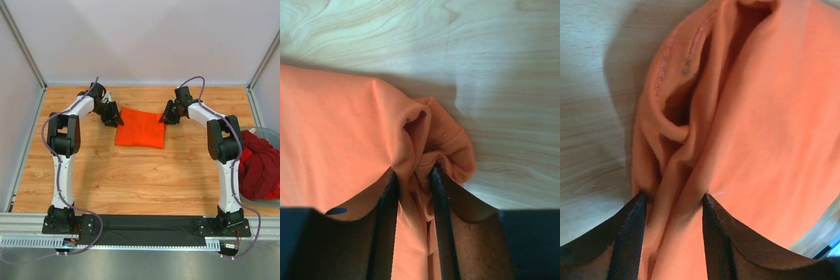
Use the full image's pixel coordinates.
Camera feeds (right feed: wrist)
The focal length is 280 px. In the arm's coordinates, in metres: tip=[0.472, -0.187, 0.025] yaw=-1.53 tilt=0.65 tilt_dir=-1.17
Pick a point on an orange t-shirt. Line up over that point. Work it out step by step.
Orange t-shirt: at (783, 118)
Going straight down, the gripper lands at: (672, 200)
Gap right in the picture ≈ 0.078 m
Gap up in the picture ≈ 0.028 m
Picture right, in the arm's axes = (cos(yaw), sin(yaw)) = (cos(-1.53), sin(-1.53)) = (0.041, -0.999)
Picture up, in the arm's axes = (-sin(yaw), cos(yaw)) = (0.999, 0.041)
Move = gap right × picture right + gap up × picture up = 0.078 × (0.041, -0.999) + 0.028 × (0.999, 0.041) = (0.031, -0.077) m
Goal = tip + move = (0.472, -0.187) + (0.031, -0.077) = (0.503, -0.264) m
Length of the move = √(0.031² + (-0.077)²) = 0.083 m
Lined up before moving (within 0.02 m)? 0.083 ≥ 0.02, so no
